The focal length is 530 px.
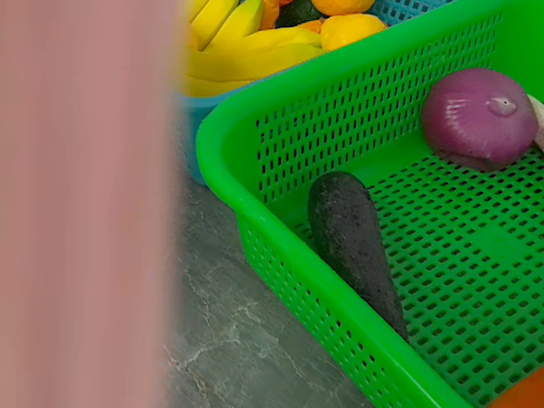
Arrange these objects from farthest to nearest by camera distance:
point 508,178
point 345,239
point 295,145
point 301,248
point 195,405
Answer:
point 508,178 → point 295,145 → point 345,239 → point 195,405 → point 301,248

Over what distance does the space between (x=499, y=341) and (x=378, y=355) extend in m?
0.148

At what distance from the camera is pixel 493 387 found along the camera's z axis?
0.351 metres

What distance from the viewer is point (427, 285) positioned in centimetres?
39.7

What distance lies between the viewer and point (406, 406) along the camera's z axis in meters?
0.293

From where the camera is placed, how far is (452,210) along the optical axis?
0.448m

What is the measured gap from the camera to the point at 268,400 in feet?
1.096

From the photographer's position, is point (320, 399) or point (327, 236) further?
point (327, 236)

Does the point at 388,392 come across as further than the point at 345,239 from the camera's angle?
No

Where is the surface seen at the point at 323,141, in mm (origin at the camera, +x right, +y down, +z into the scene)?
(33, -45, 427)

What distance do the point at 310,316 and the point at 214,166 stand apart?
0.333ft

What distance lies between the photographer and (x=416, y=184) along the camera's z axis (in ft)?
1.523

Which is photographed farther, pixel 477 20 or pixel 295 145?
pixel 477 20

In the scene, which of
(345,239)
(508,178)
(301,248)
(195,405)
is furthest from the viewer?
(508,178)

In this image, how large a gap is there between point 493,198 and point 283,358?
205mm

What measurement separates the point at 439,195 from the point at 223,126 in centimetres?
19.2

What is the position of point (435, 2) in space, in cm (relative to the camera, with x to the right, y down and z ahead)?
(15.0, -18.8, 58.6)

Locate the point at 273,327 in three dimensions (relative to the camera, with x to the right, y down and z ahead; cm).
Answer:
(-0.3, 7.6, 37.1)

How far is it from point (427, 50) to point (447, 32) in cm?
2.1

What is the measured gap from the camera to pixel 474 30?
47.9 centimetres

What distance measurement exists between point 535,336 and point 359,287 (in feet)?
0.341

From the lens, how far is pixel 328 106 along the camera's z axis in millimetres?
415

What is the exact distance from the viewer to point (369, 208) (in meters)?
0.384
